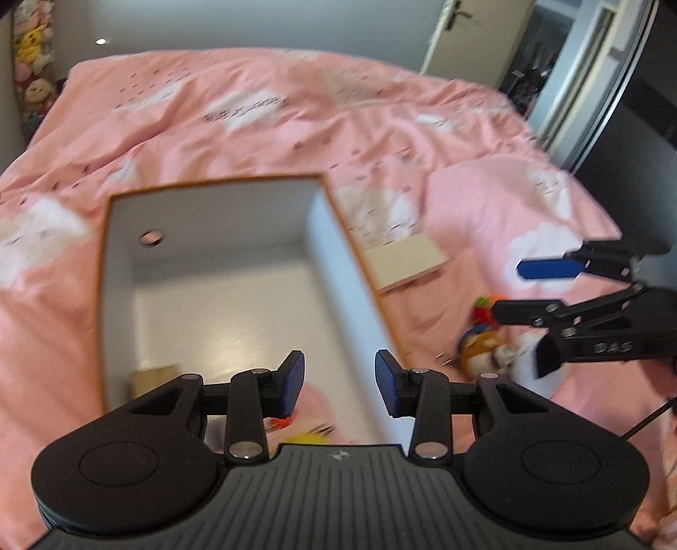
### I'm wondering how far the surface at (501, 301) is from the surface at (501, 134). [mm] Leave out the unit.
935

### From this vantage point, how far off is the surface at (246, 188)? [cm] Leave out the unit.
29.2

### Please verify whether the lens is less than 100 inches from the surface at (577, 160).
yes

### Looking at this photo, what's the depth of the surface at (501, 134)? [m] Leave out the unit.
0.869

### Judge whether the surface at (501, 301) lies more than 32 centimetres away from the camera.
no

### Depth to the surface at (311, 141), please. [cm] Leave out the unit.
53.6

